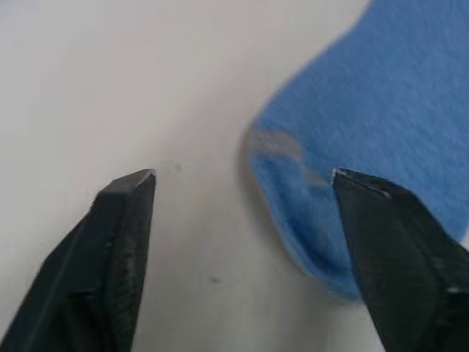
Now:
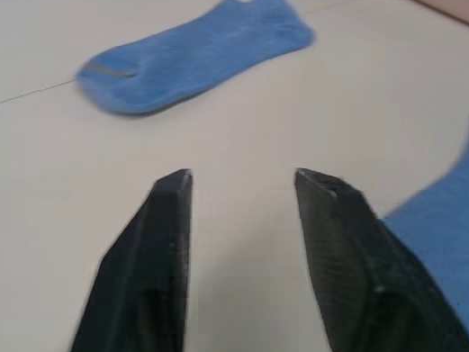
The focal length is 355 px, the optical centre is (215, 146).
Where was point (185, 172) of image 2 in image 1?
on the gripper
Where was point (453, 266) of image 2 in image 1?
[353, 136]
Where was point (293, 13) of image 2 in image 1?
out of view
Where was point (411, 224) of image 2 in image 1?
[309, 94]
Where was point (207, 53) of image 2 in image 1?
out of view
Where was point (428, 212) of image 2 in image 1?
[328, 78]
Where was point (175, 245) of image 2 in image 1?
on the gripper
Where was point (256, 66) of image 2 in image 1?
out of view
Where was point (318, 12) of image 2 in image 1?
out of view
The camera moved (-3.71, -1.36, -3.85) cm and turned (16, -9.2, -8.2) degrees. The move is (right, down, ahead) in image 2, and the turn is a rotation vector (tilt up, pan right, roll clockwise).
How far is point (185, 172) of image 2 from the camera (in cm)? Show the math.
Same point in image 1: it moves with the camera, so can't triangulate
Depth ≈ 9.4 cm
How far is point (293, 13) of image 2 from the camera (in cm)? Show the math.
Same point in image 1: out of view, so can't triangulate
Depth ≈ 32.5 cm
